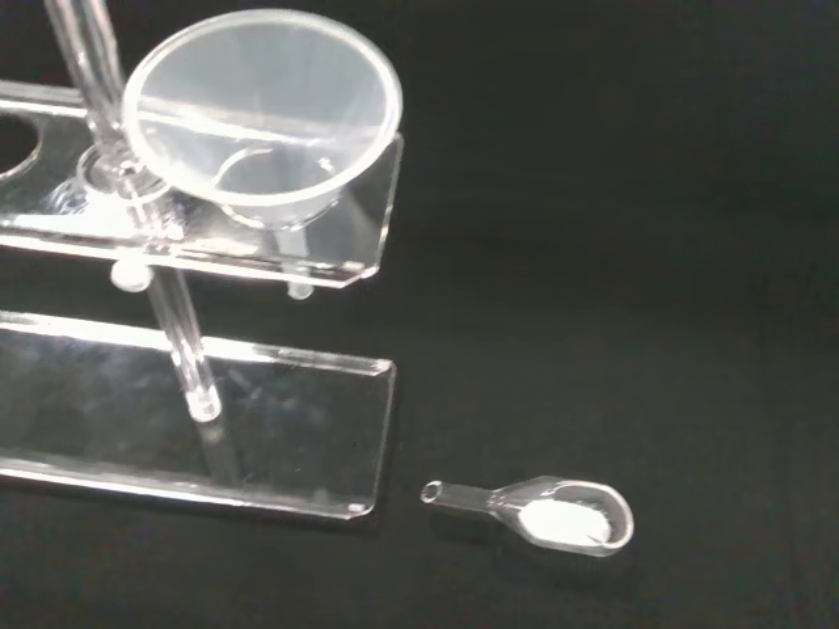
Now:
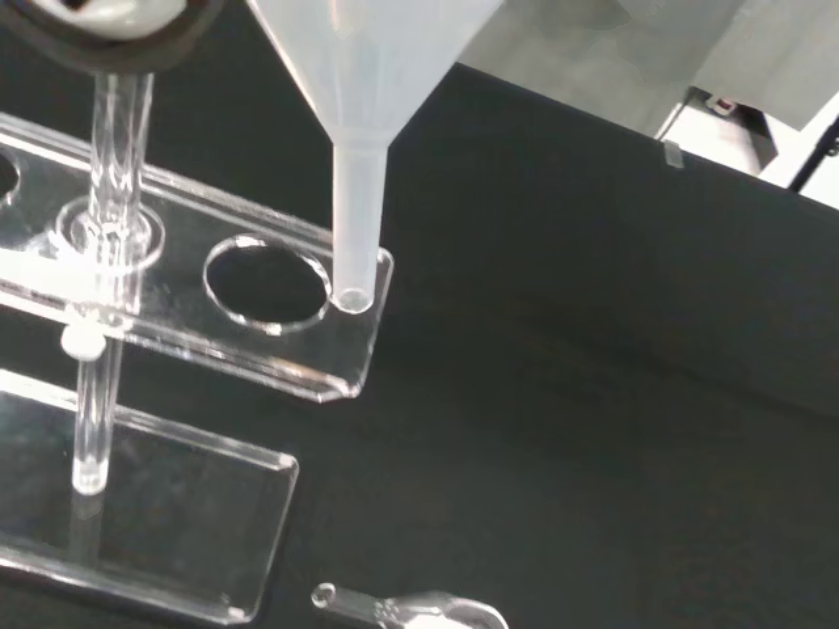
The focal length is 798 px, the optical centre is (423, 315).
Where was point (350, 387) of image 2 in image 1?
[368, 268]
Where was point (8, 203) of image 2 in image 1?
[34, 161]
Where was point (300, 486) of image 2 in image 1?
[401, 388]
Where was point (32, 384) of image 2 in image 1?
[143, 335]
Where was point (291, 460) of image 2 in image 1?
[388, 364]
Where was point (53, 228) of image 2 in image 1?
[74, 175]
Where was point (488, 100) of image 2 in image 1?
out of view
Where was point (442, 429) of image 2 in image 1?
[537, 310]
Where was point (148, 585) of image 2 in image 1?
[273, 494]
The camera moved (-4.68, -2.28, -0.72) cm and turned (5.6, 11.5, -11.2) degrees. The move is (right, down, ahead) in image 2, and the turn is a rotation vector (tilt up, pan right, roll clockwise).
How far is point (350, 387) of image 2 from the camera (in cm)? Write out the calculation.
Match in image 1: (368, 268)
Lens distortion: small
With the camera's turn undone = (368, 268) rotated by (-5.6, -11.5, 11.2) degrees = (207, 319)
Parallax in x = 207 − 350 = -143 px
Pixels from centre = 207 − 423 = -216 px
Depth = (focal length × move right − pixels from centre × move ahead) / parallax = (798 × (-4.68) − (-216) × (-0.72)) / (-143) = (-3734.64 − 155.52) / (-143) = -3890.16 / (-143) = 27.2 cm
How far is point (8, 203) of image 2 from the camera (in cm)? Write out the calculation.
Match in image 1: (34, 161)
Lens distortion: small
With the camera's turn undone = (34, 161) rotated by (-5.6, -11.5, 11.2) degrees = (-141, 130)
Parallax in x = -141 − 8 = -149 px
Pixels from centre = -141 − 423 = -564 px
Depth = (focal length × move right − pixels from centre × move ahead) / parallax = (798 × (-4.68) − (-564) × (-0.72)) / (-149) = (-3734.64 − 406.08) / (-149) = -4140.72 / (-149) = 27.8 cm
